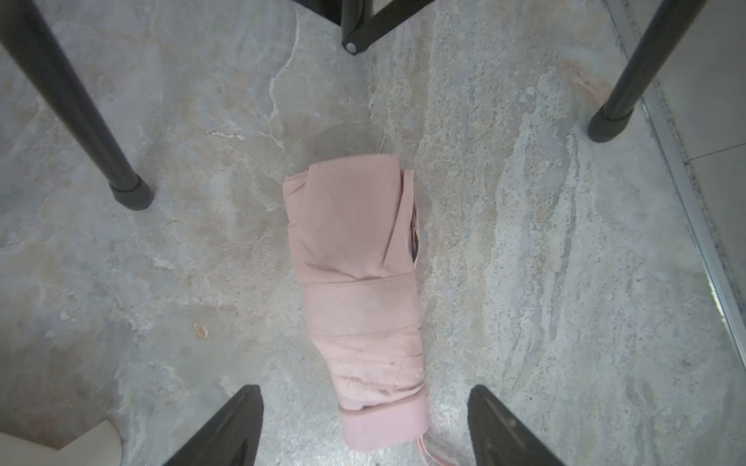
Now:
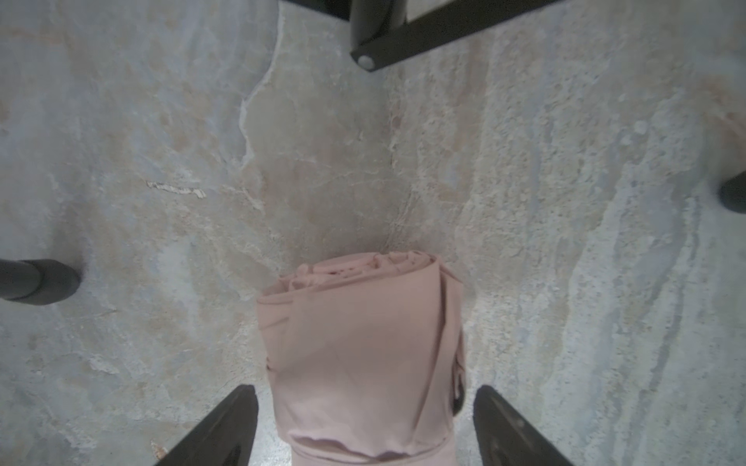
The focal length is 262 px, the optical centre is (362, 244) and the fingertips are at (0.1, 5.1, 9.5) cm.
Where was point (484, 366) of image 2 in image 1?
[441, 256]
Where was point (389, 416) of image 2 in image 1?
[368, 247]
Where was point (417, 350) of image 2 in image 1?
[384, 203]
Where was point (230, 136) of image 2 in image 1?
[263, 100]
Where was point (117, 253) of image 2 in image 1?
[180, 179]
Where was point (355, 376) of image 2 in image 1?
[346, 217]
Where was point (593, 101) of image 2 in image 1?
[498, 75]
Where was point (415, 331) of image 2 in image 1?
[383, 189]
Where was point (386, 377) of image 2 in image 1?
[366, 222]
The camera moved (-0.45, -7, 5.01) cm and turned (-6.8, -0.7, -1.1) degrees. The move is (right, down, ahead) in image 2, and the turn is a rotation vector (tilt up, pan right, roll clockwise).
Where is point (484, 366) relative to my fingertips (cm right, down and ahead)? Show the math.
In image 1: (441, 256)
Lens distortion: small
Without the rotation = (441, 256) rotated by (6.8, 0.7, 1.1) degrees = (445, 226)
Parallax in y = 226 - 366 = -140 px
Pixels from centre = 226 - 244 = -18 px
Depth = (focal length * move down - pixels from centre * move ahead) / parallax = (262 * (-7) - (-18) * 5.01) / (-140) = (-1834 - (-90.18)) / (-140) = -1743.82 / (-140) = 12.5 cm
Right of the camera: about 5.8 cm
Down from the camera: about 5.4 cm
From the fingertips = (right, down, depth) - fingertips = (5.8, 5.4, 12.5) - (0.1, 5.1, 9.5) = (5.7, 0.3, 3.0) cm
Between the fingers? no
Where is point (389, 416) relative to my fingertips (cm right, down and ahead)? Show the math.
In image 1: (368, 247)
Lens distortion: small
Without the rotation = (368, 247) rotated by (6.8, 0.7, 1.1) degrees = (371, 216)
Parallax in y = 216 - 416 = -200 px
Pixels from centre = 216 - 244 = -28 px
Depth = (focal length * move down - pixels from centre * move ahead) / parallax = (262 * (-7) - (-28) * 5.01) / (-200) = (-1834 - (-140.28)) / (-200) = -1693.72 / (-200) = 8.5 cm
Right of the camera: about 0.9 cm
Down from the camera: about 5.2 cm
From the fingertips = (right, down, depth) - fingertips = (0.9, 5.2, 8.5) - (0.1, 5.1, 9.5) = (0.8, 0.1, -1.0) cm
Between the fingers? yes
